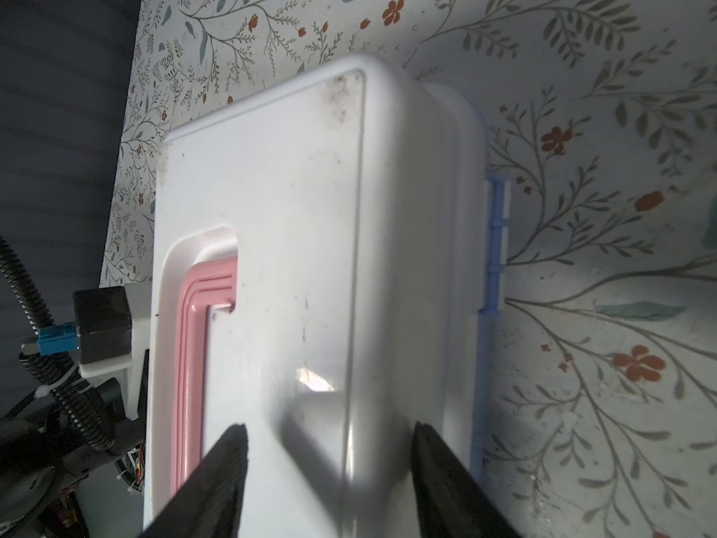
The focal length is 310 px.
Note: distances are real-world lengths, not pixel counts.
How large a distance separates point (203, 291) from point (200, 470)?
82mm

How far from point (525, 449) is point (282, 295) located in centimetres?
15.6

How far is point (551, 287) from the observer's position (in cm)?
17.0

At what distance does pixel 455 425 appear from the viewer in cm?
13.0

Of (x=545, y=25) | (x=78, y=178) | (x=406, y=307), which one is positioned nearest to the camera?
(x=406, y=307)

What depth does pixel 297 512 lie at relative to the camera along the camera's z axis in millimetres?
110

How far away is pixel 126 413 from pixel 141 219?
1.105ft

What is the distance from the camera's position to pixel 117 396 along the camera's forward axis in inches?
8.48

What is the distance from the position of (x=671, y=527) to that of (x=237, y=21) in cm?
47.3

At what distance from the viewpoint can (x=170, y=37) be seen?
1.342 ft

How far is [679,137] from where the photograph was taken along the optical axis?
0.480 feet

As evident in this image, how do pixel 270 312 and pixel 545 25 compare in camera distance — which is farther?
pixel 545 25

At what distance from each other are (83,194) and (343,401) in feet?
2.22

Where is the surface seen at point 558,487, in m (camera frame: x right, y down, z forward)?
(0.099, 0.102, 0.168)

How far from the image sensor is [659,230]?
0.15 m

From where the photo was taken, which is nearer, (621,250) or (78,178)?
(621,250)

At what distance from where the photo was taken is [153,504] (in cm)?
14.5

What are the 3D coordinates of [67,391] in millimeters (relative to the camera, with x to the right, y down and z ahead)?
(-202, 80, 200)

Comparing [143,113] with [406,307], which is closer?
[406,307]

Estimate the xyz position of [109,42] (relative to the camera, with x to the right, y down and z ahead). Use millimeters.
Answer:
(-422, -359, 485)

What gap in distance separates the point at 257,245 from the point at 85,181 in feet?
2.07

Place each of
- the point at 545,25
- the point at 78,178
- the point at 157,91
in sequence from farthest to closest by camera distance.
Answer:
the point at 78,178
the point at 157,91
the point at 545,25

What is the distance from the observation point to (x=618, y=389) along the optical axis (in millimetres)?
156
